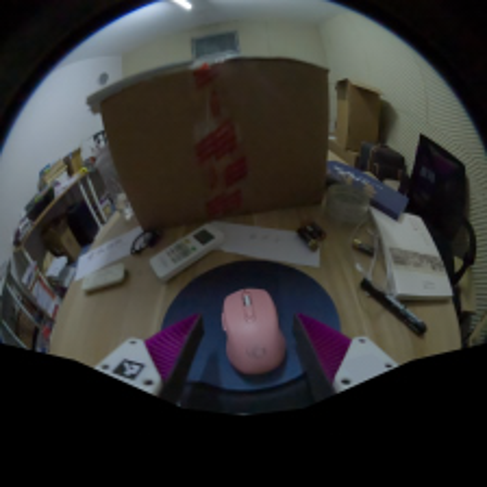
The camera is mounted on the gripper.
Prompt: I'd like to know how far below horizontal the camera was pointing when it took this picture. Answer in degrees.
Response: 42°

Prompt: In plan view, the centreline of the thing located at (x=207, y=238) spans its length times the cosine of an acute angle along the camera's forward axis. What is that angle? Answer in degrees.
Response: 52°

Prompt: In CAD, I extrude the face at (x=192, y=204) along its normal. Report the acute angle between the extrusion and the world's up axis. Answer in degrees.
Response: 87°

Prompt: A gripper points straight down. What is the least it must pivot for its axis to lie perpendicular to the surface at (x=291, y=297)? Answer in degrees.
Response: 1°

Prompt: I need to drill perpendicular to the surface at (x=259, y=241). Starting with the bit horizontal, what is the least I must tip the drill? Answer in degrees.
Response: 89°

